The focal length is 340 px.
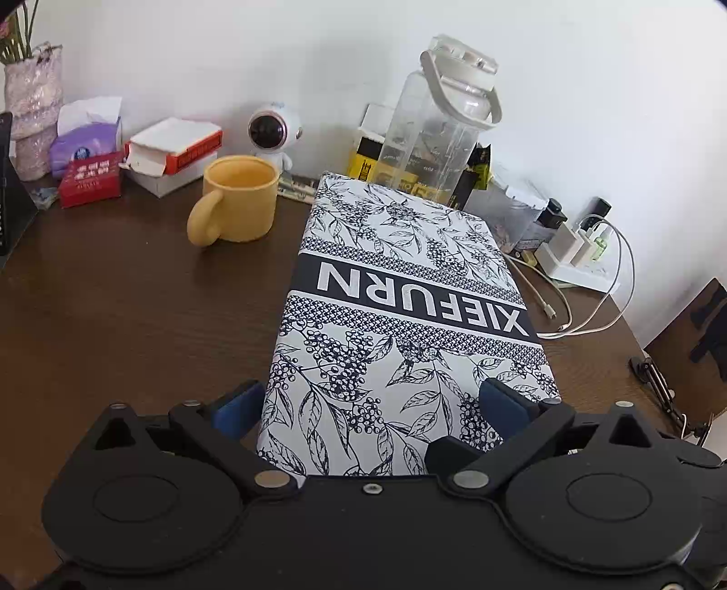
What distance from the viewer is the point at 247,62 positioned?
400 mm

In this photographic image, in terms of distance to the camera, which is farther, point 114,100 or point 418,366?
point 114,100

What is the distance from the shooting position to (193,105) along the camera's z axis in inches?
17.00

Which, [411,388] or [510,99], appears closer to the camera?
[411,388]

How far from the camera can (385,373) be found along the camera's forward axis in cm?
13.9

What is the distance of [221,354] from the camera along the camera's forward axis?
250 millimetres

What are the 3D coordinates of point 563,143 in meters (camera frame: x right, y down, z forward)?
(0.344, -0.278, 0.488)

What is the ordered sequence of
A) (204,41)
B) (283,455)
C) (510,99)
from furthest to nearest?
(510,99) > (204,41) > (283,455)

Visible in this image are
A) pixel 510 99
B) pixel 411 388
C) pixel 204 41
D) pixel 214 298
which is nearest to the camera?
pixel 411 388

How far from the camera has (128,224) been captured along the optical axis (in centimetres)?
31.9

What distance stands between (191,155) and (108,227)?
0.145m

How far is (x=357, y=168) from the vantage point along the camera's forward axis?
47.0 centimetres

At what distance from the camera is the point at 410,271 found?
0.611ft

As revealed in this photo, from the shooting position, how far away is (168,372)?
0.736 feet

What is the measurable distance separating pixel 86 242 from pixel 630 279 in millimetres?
999

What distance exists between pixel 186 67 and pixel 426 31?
0.373 metres

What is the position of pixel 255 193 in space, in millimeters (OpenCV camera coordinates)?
(-117, -108, 321)

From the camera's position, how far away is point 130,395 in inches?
7.84

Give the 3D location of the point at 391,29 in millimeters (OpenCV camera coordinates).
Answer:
(31, -392, 378)

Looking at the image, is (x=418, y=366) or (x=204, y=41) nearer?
(x=418, y=366)

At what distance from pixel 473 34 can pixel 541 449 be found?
54.4 centimetres

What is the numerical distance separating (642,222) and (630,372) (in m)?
0.422

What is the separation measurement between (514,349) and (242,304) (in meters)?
0.228
